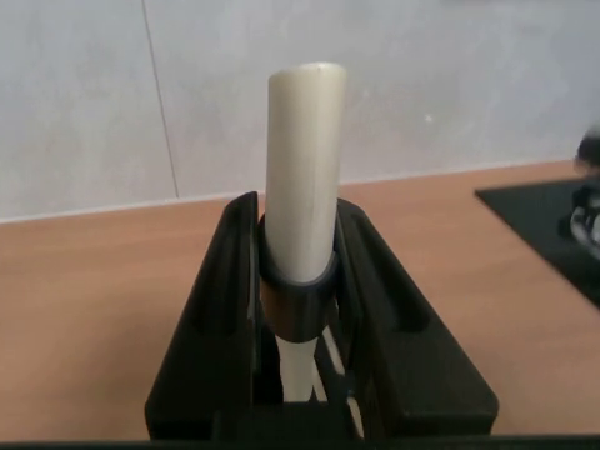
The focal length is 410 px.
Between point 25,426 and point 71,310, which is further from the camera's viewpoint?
point 71,310

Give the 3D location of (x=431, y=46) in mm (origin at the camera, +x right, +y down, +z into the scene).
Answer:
(217, -295, 695)

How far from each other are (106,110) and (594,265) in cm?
78.5

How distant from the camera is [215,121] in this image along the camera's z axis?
0.67 m

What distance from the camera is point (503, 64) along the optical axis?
75.4cm

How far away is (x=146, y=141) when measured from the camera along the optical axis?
0.66 m

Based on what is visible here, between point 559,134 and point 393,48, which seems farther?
point 559,134

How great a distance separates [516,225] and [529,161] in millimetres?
282

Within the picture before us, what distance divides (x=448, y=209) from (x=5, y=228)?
0.75 metres

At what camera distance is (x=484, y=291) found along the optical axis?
58.2 centimetres

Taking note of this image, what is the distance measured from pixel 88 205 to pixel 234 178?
0.27 m

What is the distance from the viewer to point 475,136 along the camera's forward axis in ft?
2.75

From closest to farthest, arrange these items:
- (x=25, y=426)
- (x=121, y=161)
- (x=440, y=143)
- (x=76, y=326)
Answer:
1. (x=25, y=426)
2. (x=76, y=326)
3. (x=121, y=161)
4. (x=440, y=143)

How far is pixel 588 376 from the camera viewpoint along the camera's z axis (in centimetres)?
48.0

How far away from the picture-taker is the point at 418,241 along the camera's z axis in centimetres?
66.9

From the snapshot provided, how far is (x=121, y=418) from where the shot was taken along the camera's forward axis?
1.245 ft

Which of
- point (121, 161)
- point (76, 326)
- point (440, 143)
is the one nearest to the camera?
point (76, 326)

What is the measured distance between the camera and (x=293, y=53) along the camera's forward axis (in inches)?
25.10

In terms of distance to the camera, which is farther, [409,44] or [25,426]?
[409,44]

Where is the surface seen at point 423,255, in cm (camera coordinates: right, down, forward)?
(18.7, 4.7, 63.8)

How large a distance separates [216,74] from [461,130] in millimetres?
484

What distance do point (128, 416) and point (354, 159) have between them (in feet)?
1.91

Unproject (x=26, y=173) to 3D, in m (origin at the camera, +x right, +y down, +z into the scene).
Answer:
(-0.453, -0.087, 0.636)
